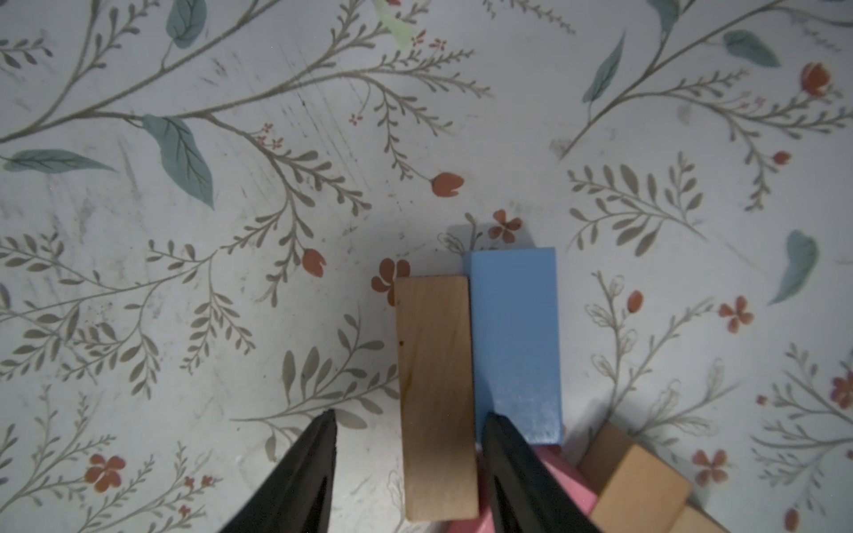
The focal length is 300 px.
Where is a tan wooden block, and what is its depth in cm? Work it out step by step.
Pixel: (433, 315)
Edges: (400, 400), (473, 396)
Apparent span = sqrt((473 - 400)**2 + (400 - 396)**2) = 73 px
Actual span ~ 2.4 cm
Depth = focal length * actual span / apparent span = 300 * 2.4 / 73 = 9.9 cm
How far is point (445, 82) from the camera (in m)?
0.11
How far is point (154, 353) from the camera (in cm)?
11.3
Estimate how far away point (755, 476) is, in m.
0.11
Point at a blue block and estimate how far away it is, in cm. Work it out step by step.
Pixel: (513, 276)
Edges: (473, 349), (559, 345)
Apparent span = sqrt((559 - 473)**2 + (349 - 345)**2) = 86 px
Actual span ~ 2.9 cm
Depth = focal length * actual span / apparent span = 300 * 2.9 / 86 = 10.1 cm
